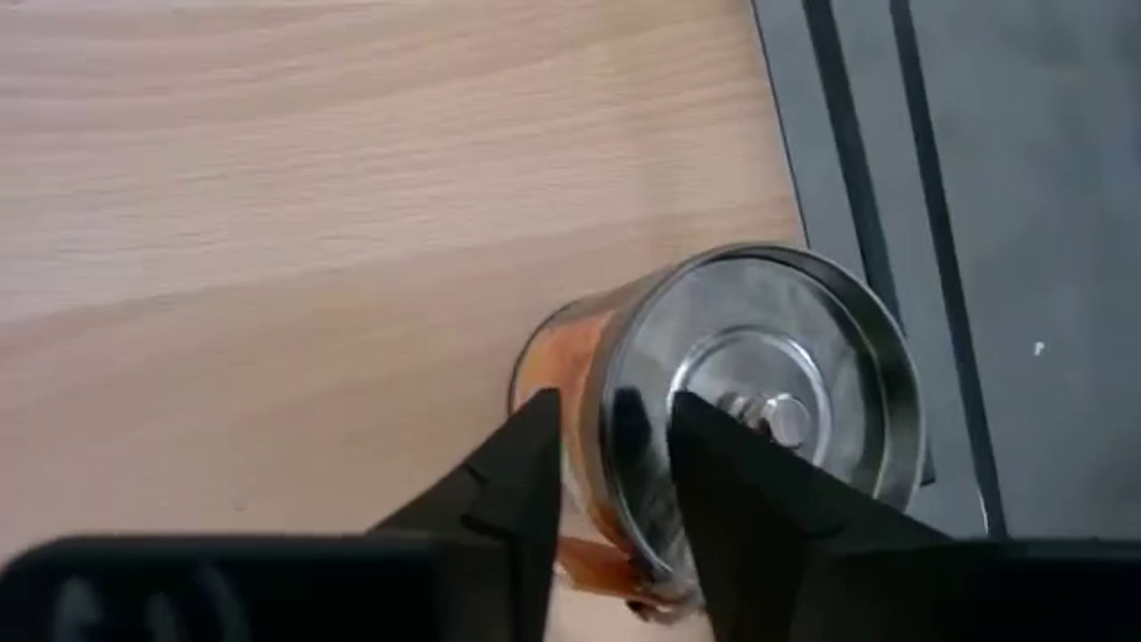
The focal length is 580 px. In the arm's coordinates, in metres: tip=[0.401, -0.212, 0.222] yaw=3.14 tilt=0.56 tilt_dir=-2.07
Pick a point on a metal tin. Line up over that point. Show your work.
Metal tin: pixel (751, 327)
Going straight down, the gripper lands at: (624, 418)
Offset right in the picture ≈ 0.023 m
Offset up in the picture ≈ 0.017 m
Picture right, in the arm's axes = (cos(yaw), sin(yaw)) = (cos(3.14), sin(3.14)) = (-1.000, 0.002)
Picture up, in the arm's axes = (-sin(yaw), cos(yaw)) = (-0.002, -1.000)
Move = offset right × picture right + offset up × picture up = 0.023 × (-1.000, 0.002) + 0.017 × (-0.002, -1.000) = (-0.023, -0.017) m
Goal = tip + move = (0.401, -0.212) + (-0.023, -0.017) = (0.378, -0.229) m
Length of the move = √((-0.023)² + (-0.017)²) = 0.029 m
Lined up already (within 0.02 m)? 0.029 ≥ 0.02, so no
